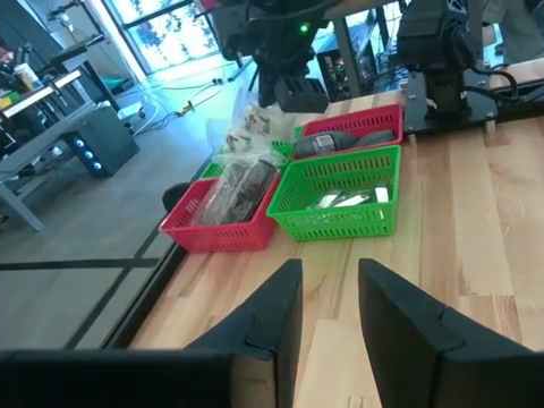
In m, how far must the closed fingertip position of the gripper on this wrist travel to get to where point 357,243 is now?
0.323

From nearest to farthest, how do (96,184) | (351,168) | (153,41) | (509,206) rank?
(509,206) → (351,168) → (96,184) → (153,41)

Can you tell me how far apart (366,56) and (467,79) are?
2326 mm

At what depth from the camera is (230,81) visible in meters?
4.443

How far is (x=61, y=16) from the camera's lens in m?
4.003

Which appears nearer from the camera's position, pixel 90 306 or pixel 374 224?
pixel 374 224

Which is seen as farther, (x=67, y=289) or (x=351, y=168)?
(x=67, y=289)

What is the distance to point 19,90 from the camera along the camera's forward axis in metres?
3.367

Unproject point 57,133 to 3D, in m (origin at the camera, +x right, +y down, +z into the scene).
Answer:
(-1.901, -0.629, 3.410)

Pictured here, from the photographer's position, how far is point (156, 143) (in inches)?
149.23

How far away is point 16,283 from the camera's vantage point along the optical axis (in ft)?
8.407

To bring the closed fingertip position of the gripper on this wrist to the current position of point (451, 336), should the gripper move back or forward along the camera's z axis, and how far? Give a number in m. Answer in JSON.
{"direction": "back", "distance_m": 0.048}

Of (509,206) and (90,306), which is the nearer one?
(509,206)

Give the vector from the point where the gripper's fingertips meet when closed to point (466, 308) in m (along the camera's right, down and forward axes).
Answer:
(0.151, 0.072, 0.197)

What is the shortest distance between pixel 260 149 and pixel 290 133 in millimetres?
50

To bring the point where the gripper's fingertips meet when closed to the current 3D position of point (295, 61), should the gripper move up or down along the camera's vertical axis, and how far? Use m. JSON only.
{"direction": "up", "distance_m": 0.176}

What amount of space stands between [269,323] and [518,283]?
32.5cm

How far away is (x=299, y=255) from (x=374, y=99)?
39.1 cm

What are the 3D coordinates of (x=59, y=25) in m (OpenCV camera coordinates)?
(-2.199, -1.857, 3.989)

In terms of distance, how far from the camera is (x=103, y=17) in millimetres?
4720

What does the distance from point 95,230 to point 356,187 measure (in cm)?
265.5

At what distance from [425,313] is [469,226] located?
1.160ft

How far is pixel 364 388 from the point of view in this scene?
29.1 cm

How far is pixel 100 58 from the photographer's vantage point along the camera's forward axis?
4698 millimetres

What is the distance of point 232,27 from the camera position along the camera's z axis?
0.369 m

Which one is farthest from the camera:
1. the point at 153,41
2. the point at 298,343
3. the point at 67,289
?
the point at 153,41

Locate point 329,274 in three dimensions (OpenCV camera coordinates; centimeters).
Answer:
(6.4, 7.8, 39.9)
